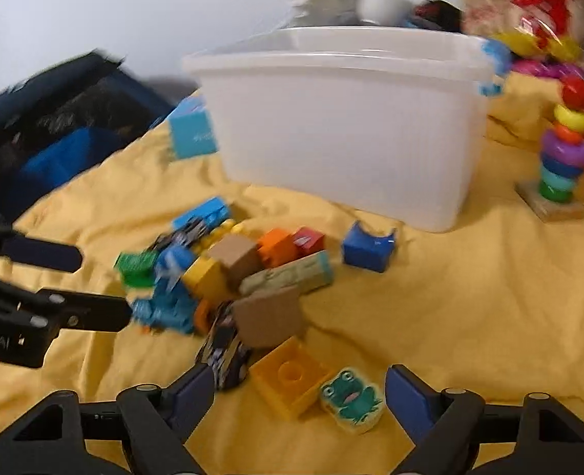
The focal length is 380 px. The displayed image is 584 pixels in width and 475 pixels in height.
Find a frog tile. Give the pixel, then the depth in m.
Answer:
(352,399), 0.179 m

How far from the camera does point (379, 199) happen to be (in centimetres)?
31.1

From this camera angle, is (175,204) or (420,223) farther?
(175,204)

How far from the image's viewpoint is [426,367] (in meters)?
0.194

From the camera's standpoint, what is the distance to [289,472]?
0.162 m

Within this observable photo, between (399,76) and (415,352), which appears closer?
(415,352)

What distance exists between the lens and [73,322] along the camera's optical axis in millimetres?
157

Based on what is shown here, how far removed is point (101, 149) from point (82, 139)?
0.052 metres

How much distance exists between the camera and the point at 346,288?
261 mm

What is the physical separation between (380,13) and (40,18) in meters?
1.177

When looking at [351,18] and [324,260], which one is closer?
[324,260]

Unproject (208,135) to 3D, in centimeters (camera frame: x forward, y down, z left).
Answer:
(46.5, -13.0, 10.5)

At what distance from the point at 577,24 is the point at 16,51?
5.645ft

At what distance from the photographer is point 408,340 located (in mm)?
213

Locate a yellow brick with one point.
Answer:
(290,379)

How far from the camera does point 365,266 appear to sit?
0.274 m

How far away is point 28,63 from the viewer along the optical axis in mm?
1119

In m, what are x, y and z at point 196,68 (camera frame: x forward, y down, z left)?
(0.325, -0.158, 0.088)

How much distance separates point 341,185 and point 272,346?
16.0cm

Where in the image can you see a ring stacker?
(562, 151)
